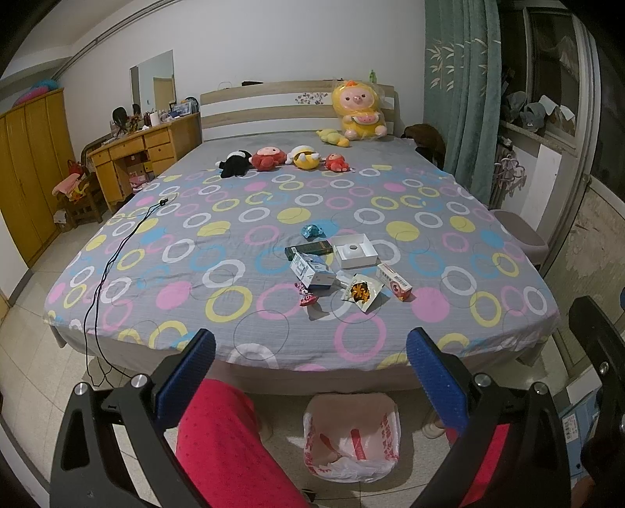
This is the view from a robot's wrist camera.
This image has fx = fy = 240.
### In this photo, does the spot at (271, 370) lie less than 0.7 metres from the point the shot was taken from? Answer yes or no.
Yes.

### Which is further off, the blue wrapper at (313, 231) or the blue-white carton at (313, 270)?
The blue wrapper.

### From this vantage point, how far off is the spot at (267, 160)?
112.3 centimetres.

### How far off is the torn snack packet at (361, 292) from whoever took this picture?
48.8 centimetres.

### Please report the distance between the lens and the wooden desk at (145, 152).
170.2 centimetres.

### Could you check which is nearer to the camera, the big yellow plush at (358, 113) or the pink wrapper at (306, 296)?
The pink wrapper.

